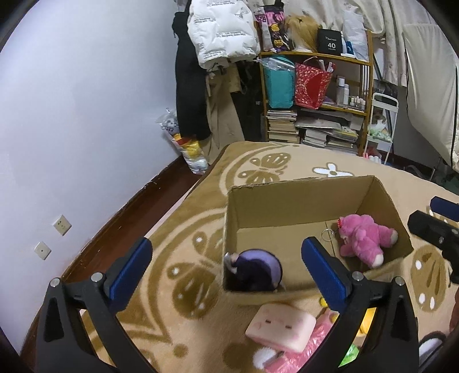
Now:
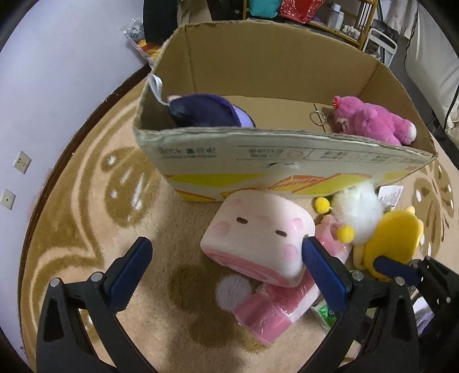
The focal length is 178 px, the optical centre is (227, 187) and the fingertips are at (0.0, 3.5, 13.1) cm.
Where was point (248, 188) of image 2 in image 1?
[273, 301]
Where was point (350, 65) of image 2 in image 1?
[350, 190]
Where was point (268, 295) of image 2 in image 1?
[287, 358]
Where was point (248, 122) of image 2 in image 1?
[277, 271]
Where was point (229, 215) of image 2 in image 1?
[261, 318]
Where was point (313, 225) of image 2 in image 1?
[314, 321]
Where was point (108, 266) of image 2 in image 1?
[175, 342]
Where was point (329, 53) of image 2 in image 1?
[333, 189]
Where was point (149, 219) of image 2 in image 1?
[209, 315]
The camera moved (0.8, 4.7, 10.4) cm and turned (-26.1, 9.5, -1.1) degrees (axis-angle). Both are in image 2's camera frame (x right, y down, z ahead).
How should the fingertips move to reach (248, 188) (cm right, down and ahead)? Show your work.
Same point in image 1: (273, 301)
Lens distortion: too large to triangulate
Depth by eye ≈ 12.8 cm
Right of the camera = (x - centre x) × depth / focal length = (248 - 227) × 12.8 / 178 = 1.5 cm
Down from the camera = (y - centre y) × depth / focal length = (188 - 187) × 12.8 / 178 = 0.1 cm
From the fingertips = (right, down, depth) - fingertips = (1.5, 0.1, 12.8) - (0.0, 3.5, 13.1) = (1.5, -3.4, -0.3) cm
Would the fingertips close on that exact spot? no
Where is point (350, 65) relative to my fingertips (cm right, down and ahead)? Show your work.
Same point in image 1: (350, 190)
Lens distortion: too large to triangulate
Depth by eye ≈ 13.7 cm
Right of the camera ≈ 15.0 cm
Down from the camera ≈ -14.9 cm
From the fingertips = (right, down, depth) - fingertips = (15.0, -14.9, 13.7) - (0.0, 3.5, 13.1) = (15.0, -18.4, 0.6) cm
Would the fingertips close on that exact spot? no
